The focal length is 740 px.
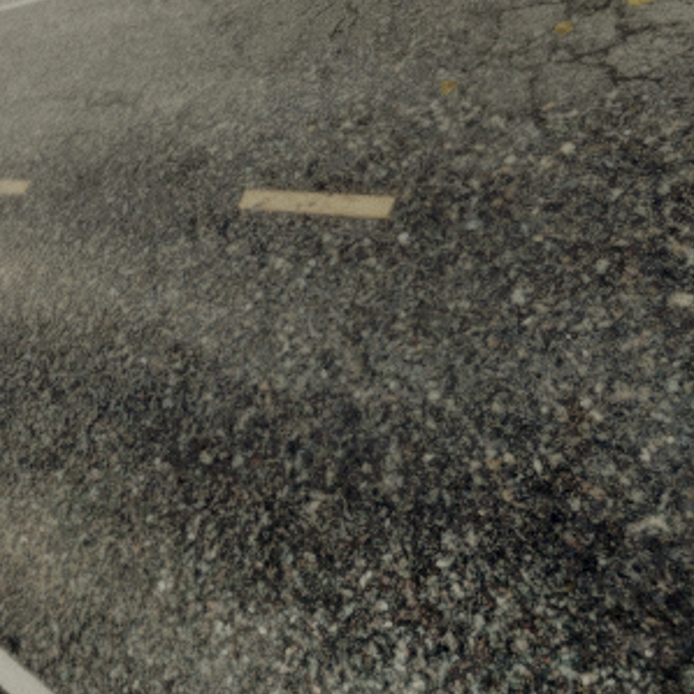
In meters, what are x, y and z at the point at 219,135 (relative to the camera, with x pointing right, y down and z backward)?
(-1.17, -1.95, -6.58)

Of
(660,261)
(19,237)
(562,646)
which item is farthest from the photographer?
(19,237)

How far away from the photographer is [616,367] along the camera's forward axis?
3.88 m

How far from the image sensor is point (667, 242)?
13.0 ft

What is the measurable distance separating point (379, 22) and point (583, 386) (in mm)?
3802

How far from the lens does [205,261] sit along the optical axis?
19.5 feet

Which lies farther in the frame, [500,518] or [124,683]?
[124,683]

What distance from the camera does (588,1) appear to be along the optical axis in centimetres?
491

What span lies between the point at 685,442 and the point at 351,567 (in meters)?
1.85

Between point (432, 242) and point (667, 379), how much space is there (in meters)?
1.68

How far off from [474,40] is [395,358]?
8.47 feet

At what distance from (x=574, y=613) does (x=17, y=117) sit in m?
8.64

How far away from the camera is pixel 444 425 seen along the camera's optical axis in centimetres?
429

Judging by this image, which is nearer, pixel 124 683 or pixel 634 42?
pixel 634 42

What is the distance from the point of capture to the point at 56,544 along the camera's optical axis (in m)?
5.66

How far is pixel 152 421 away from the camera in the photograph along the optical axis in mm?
5581

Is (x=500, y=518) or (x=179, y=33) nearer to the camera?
(x=500, y=518)

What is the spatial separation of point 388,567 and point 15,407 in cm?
391

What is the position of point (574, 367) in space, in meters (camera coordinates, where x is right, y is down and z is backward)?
(1.19, 0.08, -4.00)

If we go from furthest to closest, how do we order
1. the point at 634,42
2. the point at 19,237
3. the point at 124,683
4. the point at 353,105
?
the point at 19,237 → the point at 353,105 → the point at 124,683 → the point at 634,42

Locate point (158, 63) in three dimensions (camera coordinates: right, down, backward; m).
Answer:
(-2.10, -3.16, -7.82)

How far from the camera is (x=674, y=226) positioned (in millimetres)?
3962

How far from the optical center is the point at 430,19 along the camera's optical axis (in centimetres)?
572
